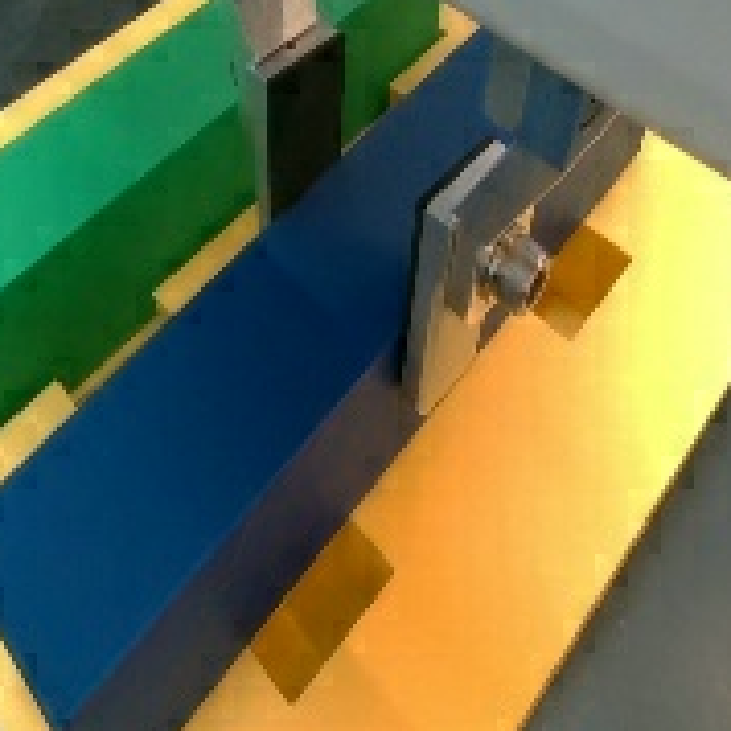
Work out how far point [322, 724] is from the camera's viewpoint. About 12.8 cm.
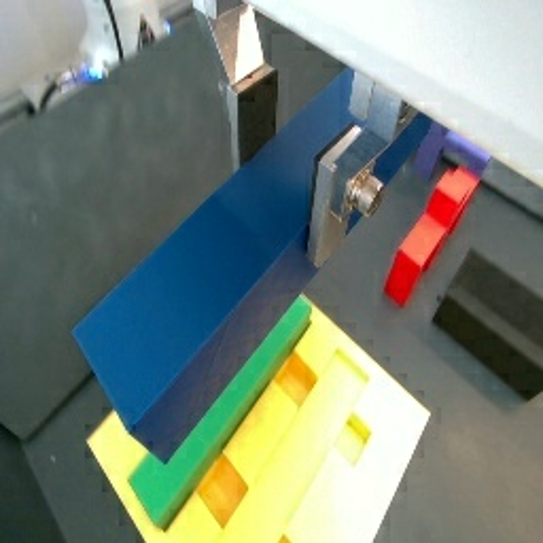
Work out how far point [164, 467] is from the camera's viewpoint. About 26.9 cm.
